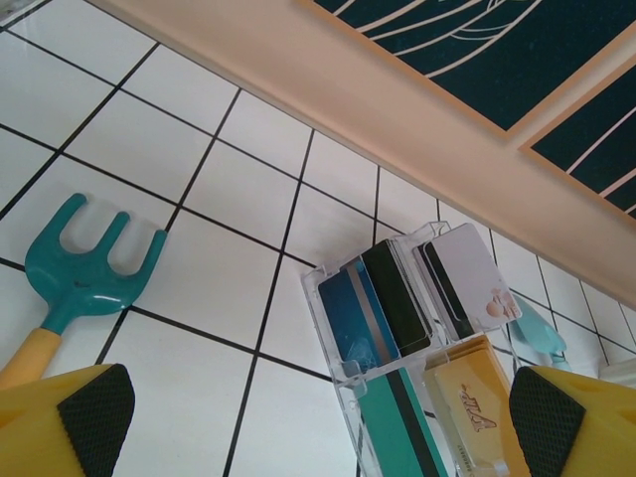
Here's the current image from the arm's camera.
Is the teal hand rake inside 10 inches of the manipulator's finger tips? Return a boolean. true
